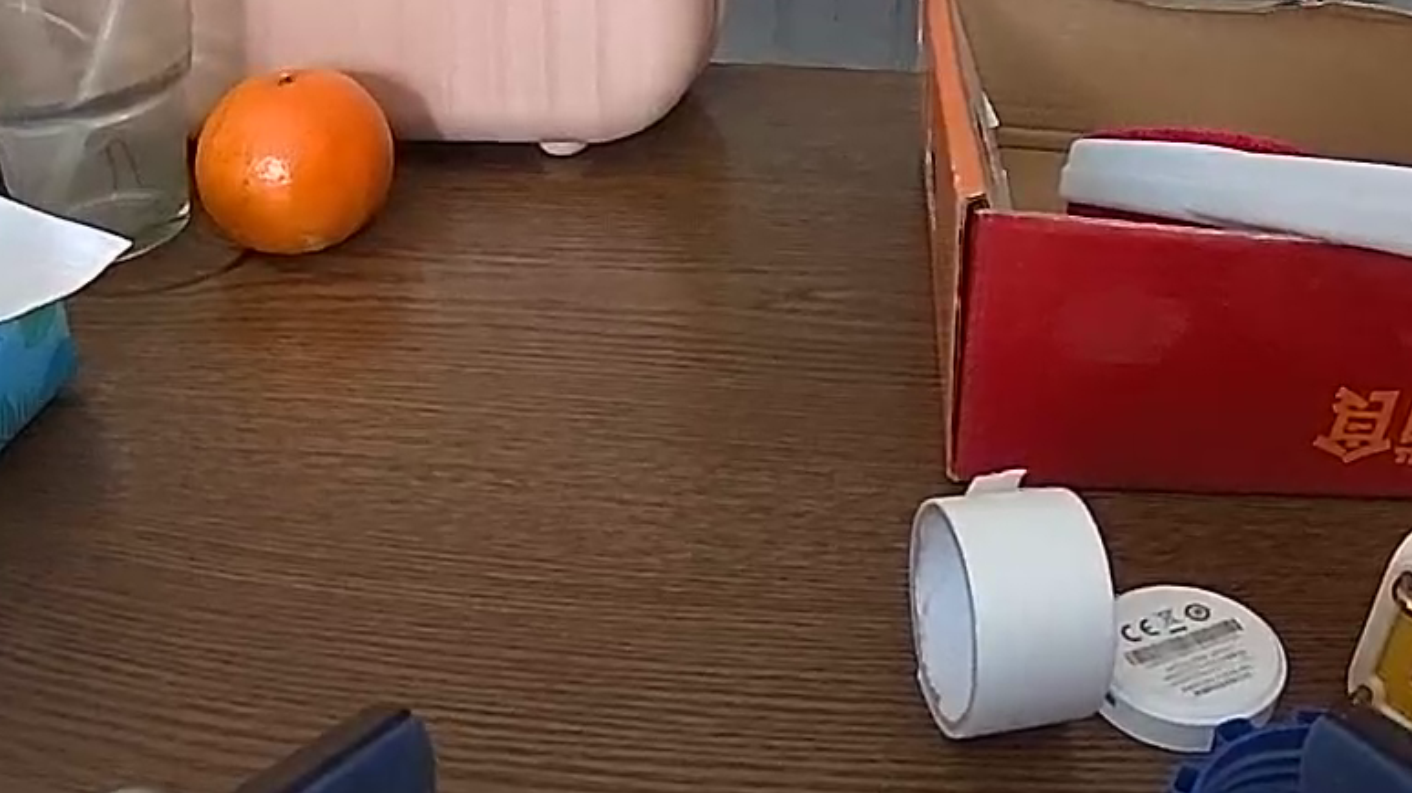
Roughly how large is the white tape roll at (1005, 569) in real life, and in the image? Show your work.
Physical size: about 4.5 cm
Edges: (992, 478), (1030, 727)
Size in the image = sqrt((1030 - 992)^2 + (727 - 478)^2) = 252 px
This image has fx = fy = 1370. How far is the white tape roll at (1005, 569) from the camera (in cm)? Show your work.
Depth = focal length * physical size / size in the image = 1370 * 4.5 / 252 = 24.5 cm
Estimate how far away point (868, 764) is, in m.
0.244
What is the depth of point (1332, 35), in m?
0.487
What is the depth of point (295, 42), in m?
0.442
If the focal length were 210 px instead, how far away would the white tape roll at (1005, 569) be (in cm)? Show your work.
Depth = focal length * physical size / size in the image = 210 * 4.5 / 252 = 3.8 cm
